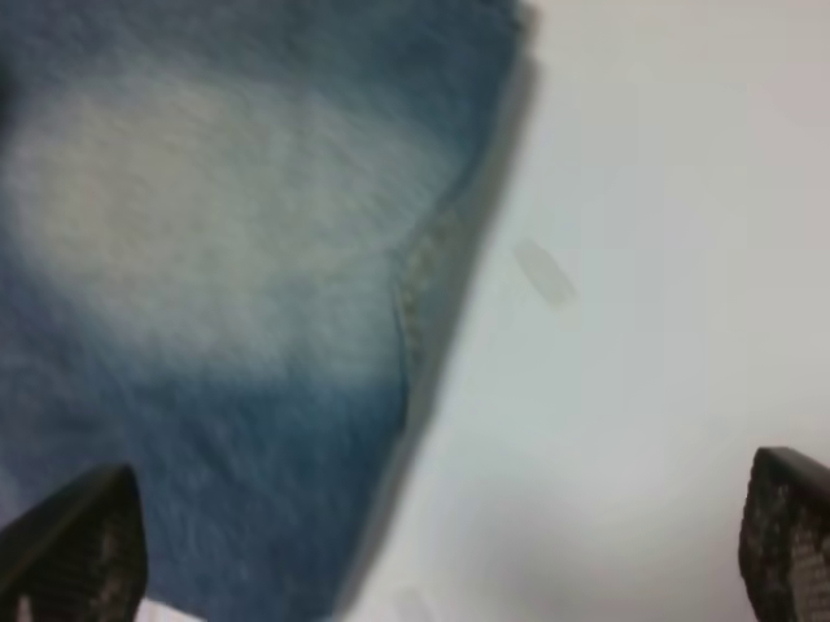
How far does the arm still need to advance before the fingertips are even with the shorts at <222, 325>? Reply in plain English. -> The along-axis distance from the fingertips to the shorts at <222, 325> works out to 138 mm.
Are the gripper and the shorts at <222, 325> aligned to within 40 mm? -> no
